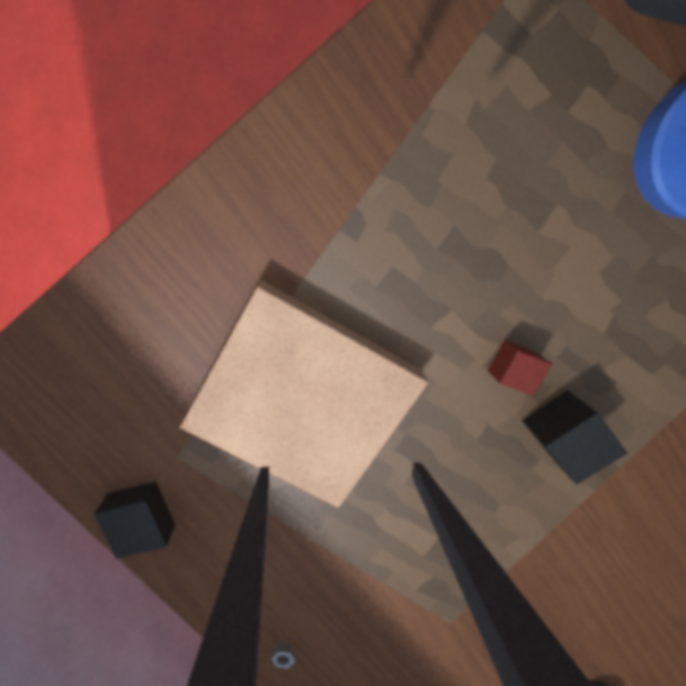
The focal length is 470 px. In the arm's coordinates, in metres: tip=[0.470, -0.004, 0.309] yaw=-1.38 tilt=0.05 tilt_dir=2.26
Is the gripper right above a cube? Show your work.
Cube: pixel (519, 368)
Spot straight below the gripper: (321, 305)
Offset right in the picture ~ 0.138 m
Offset up in the picture ~ -0.042 m
Picture right, in the arm's axes = (cos(yaw), sin(yaw)) = (cos(-1.38), sin(-1.38)) = (0.190, -0.982)
Picture up, in the arm's axes = (-sin(yaw), cos(yaw)) = (0.982, 0.190)
Move = offset right * picture right + offset up * picture up = 0.138 * (0.190, -0.982) + (-0.042) * (0.982, 0.190) = (-0.015, -0.143) m
Target = tip + move = (0.470, -0.004) + (-0.015, -0.143) = (0.455, -0.147) m
Distance to move = sqrt((-0.015)**2 + (-0.143)**2) = 0.144 m
Lined up (within 0.02 m)? 0.144 >= 0.02, so no
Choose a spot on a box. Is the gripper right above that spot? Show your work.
Box: pixel (302, 395)
Spot straight below the gripper: (321, 305)
Offset right in the picture ~ -0.015 m
Offset up in the picture ~ -0.061 m
Picture right, in the arm's axes = (cos(yaw), sin(yaw)) = (cos(-1.38), sin(-1.38)) = (0.190, -0.982)
Picture up, in the arm's axes = (-sin(yaw), cos(yaw)) = (0.982, 0.190)
Move = offset right * picture right + offset up * picture up = -0.015 * (0.190, -0.982) + (-0.061) * (0.982, 0.190) = (-0.063, 0.003) m
Target = tip + move = (0.470, -0.004) + (-0.063, 0.003) = (0.407, -0.001) m
Distance to move = sqrt((-0.063)**2 + 0.003**2) = 0.063 m
Lined up (within 0.02 m)? 0.063 >= 0.02, so no
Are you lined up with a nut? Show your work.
Nut: pixel (284, 654)
Spot straight below the gripper: (321, 305)
Offset right in the picture ~ -0.037 m
Offset up in the picture ~ -0.334 m
Picture right, in the arm's axes = (cos(yaw), sin(yaw)) = (cos(-1.38), sin(-1.38)) = (0.190, -0.982)
Picture up, in the arm's axes = (-sin(yaw), cos(yaw)) = (0.982, 0.190)
Move = offset right * picture right + offset up * picture up = -0.037 * (0.190, -0.982) + (-0.334) * (0.982, 0.190) = (-0.335, -0.027) m
Target = tip + move = (0.470, -0.004) + (-0.335, -0.027) = (0.135, -0.031) m
Distance to move = sqrt((-0.335)**2 + (-0.027)**2) = 0.336 m
Lined up (within 0.02 m)? 0.336 >= 0.02, so no
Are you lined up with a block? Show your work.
Block: pixel (135, 519)
Spot straight below the gripper: (321, 305)
Offset right in the picture ~ -0.152 m
Offset up in the picture ~ -0.168 m
Picture right, in the arm's axes = (cos(yaw), sin(yaw)) = (cos(-1.38), sin(-1.38)) = (0.190, -0.982)
Picture up, in the arm's axes = (-sin(yaw), cos(yaw)) = (0.982, 0.190)
Move = offset right * picture right + offset up * picture up = -0.152 * (0.190, -0.982) + (-0.168) * (0.982, 0.190) = (-0.194, 0.117) m
Target = tip + move = (0.470, -0.004) + (-0.194, 0.117) = (0.276, 0.113) m
Distance to move = sqrt((-0.194)**2 + 0.117**2) = 0.227 m
Lined up (within 0.02 m)? 0.227 >= 0.02, so no
